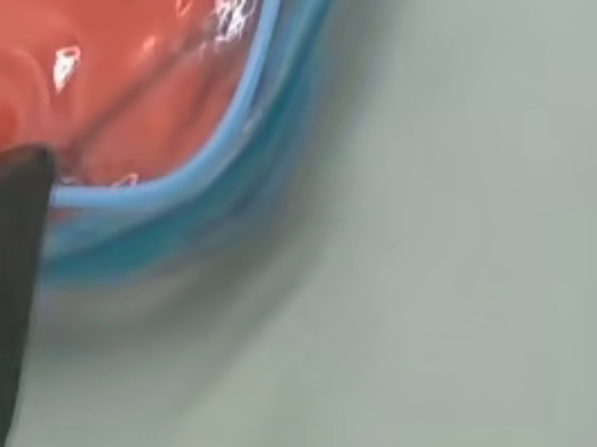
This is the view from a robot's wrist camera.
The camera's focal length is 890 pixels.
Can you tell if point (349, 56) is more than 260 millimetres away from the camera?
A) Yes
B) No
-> B
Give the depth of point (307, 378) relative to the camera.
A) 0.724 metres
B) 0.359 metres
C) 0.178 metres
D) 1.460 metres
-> C
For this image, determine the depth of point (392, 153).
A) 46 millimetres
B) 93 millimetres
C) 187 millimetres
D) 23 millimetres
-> C
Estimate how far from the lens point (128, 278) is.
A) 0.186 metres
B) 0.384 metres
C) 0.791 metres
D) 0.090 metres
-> A
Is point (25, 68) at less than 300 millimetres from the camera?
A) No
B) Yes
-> B
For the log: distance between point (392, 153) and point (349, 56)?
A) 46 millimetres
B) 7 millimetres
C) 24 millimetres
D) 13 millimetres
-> C
